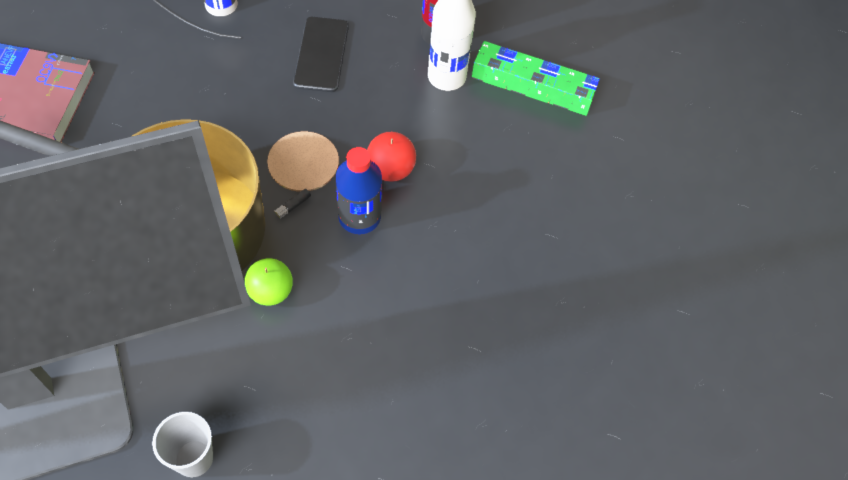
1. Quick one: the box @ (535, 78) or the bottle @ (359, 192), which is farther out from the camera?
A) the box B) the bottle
A)
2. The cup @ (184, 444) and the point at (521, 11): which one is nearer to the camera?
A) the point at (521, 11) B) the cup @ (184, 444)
B)
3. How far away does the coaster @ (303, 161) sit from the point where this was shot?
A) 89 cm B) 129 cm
B)
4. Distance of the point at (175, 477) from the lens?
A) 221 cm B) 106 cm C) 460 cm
B)
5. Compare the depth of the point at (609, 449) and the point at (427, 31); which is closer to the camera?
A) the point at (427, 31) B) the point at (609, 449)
B)
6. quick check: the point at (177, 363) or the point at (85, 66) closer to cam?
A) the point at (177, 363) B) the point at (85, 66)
A)
